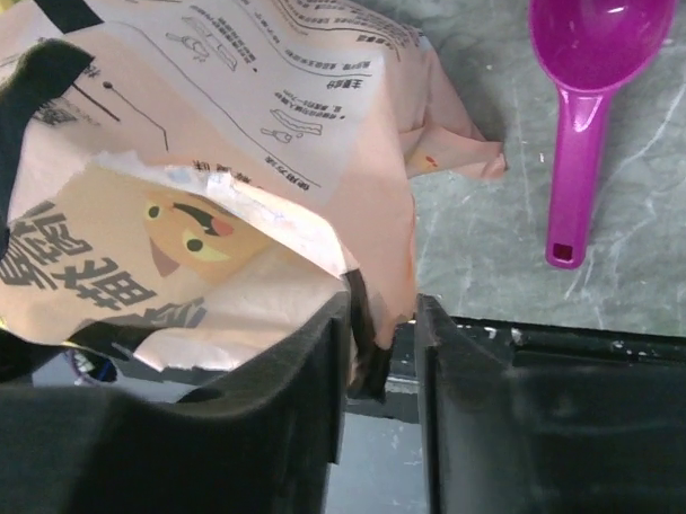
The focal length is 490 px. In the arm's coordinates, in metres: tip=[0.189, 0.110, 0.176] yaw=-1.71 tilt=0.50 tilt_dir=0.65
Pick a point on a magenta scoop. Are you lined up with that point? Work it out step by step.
Magenta scoop: pixel (603, 14)
Spot straight below the gripper: (384, 303)
Gap right in the image ≈ 0.045 m
Gap up in the image ≈ 0.069 m
Image right, in the arm's axes = (cos(yaw), sin(yaw)) = (cos(-1.71), sin(-1.71)) = (-0.139, -0.990)
Image up, in the arm's axes = (-sin(yaw), cos(yaw)) = (0.990, -0.139)
Move = gap right · image right + gap up · image up = 0.045 · (-0.139, -0.990) + 0.069 · (0.990, -0.139) = (0.062, -0.054) m
Target = tip + move = (0.189, 0.110) + (0.062, -0.054) = (0.251, 0.056) m
Distance to move = √(0.062² + (-0.054)²) = 0.082 m
Lined up (within 0.02 m)? 0.082 ≥ 0.02, so no
